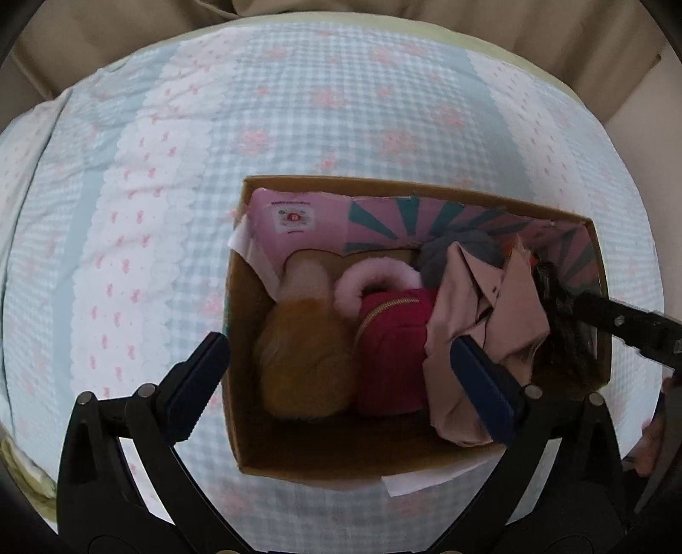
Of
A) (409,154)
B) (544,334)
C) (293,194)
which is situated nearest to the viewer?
(544,334)

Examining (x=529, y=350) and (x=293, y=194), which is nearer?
(x=529, y=350)

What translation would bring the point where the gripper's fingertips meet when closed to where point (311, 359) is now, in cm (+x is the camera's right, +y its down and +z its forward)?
(-1.6, 1.8, 0.4)

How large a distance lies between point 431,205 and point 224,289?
0.612 feet

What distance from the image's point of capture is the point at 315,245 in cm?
22.0

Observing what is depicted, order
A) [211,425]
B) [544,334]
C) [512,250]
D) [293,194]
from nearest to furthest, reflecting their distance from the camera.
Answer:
[544,334] → [512,250] → [293,194] → [211,425]

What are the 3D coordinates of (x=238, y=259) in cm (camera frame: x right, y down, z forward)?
(-5.6, -0.1, 13.5)

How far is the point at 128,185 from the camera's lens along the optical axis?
239 millimetres

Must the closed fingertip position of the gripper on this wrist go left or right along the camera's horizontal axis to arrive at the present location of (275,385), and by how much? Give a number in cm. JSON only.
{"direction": "left", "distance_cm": 3.6}

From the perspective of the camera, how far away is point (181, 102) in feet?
0.92

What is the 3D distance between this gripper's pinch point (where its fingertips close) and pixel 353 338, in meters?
0.03

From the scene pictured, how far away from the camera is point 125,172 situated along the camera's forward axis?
24.4cm

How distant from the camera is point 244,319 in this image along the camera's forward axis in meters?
0.14

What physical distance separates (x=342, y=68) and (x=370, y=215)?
0.29m

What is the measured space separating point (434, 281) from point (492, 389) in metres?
0.12

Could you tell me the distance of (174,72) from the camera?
0.30 metres

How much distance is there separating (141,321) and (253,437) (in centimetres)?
17.5

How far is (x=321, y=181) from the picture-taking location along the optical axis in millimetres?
152

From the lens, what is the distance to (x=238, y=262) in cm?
13.5

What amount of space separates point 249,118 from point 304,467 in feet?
1.14

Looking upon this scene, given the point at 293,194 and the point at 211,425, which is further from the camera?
the point at 211,425

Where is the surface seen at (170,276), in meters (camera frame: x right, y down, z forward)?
(-0.168, 0.015, 0.218)

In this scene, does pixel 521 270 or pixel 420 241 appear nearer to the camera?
pixel 521 270

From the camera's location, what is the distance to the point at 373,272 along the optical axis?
19.0cm

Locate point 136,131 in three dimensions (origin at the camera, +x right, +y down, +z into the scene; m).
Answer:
(-0.304, -0.193, 0.263)

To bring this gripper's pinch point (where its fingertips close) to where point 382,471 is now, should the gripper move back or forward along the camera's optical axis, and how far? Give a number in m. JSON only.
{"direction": "back", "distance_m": 0.023}

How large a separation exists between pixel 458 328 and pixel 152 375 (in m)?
0.27
